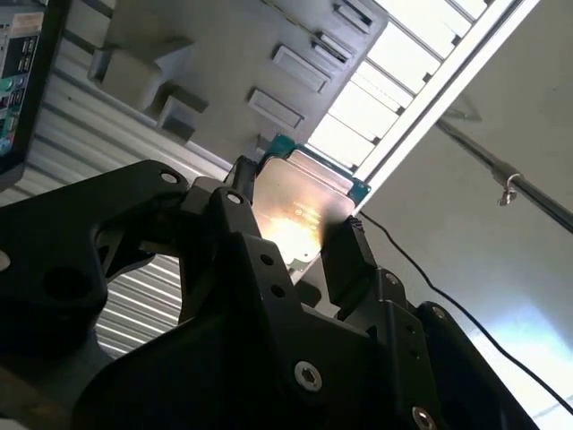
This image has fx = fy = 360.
pixel (205, 129) → the cpu seen at (300, 210) length: 0.266 m
closest between pixel (287, 303) and the cpu seen at (300, 210): pixel (287, 303)
closer: pixel (78, 154) or pixel (414, 266): pixel (78, 154)
farther target (pixel (250, 150), pixel (284, 266)): pixel (250, 150)
pixel (330, 129) camera range: 0.386 m
camera depth of pixel (205, 129): 0.377 m
